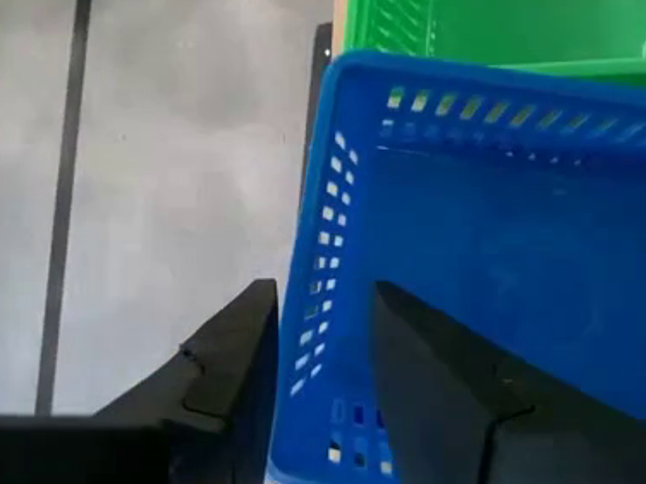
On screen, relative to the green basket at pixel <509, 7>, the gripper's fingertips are lower.
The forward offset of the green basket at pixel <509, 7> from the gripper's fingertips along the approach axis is 16.5 centimeters.
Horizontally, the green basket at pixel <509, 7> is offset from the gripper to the right.
